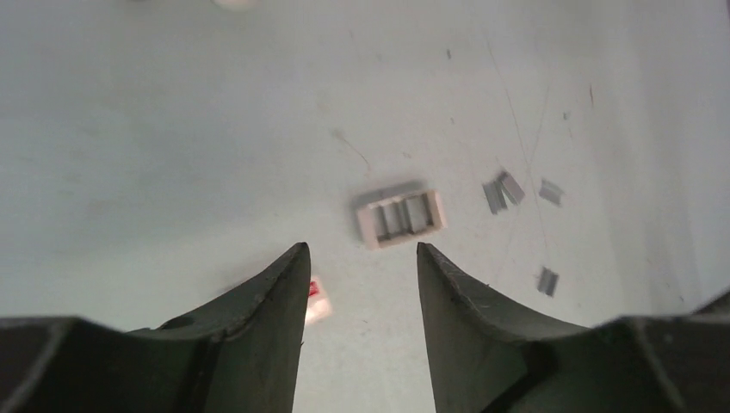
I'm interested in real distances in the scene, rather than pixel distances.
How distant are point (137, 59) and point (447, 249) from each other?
244 mm

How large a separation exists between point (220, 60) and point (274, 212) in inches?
4.01

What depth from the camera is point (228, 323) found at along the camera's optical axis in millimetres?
73

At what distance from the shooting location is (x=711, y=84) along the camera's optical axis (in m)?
0.471

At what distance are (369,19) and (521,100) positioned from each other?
0.513ft

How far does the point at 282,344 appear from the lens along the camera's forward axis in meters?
0.099

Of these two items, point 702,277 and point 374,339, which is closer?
point 374,339

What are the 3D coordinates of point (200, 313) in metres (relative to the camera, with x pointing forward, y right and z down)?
(0.081, -0.037, 0.023)

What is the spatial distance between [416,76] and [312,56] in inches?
3.32

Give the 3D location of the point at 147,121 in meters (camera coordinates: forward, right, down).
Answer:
(0.214, -0.128, -0.050)

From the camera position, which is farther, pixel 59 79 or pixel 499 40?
pixel 499 40

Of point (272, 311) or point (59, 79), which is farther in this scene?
point (59, 79)

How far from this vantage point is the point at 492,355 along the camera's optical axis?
0.194 ft

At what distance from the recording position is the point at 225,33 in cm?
23.5

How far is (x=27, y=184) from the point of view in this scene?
190 mm

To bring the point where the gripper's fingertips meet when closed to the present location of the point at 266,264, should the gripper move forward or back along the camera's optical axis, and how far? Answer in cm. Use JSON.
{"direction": "forward", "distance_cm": 8.7}

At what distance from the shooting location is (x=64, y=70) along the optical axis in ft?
0.655

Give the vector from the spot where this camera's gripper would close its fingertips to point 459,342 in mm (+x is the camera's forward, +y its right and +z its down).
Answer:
(-69, 22, 12)

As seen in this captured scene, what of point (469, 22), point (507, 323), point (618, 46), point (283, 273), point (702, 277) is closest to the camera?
point (507, 323)

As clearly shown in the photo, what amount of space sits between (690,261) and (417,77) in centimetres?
40.3

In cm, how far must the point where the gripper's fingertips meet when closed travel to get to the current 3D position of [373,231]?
11.8

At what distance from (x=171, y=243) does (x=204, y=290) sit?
0.034 metres

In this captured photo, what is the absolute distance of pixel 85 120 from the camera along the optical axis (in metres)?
0.202

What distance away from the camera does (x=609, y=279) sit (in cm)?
37.0

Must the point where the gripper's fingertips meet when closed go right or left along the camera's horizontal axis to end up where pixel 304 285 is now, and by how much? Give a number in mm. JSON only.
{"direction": "left", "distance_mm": 20}

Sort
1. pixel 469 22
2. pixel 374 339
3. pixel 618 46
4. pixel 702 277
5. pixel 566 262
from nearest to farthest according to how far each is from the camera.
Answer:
pixel 374 339 → pixel 469 22 → pixel 566 262 → pixel 618 46 → pixel 702 277

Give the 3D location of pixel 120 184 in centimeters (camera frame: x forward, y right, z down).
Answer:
(20.7, -13.9, -1.3)
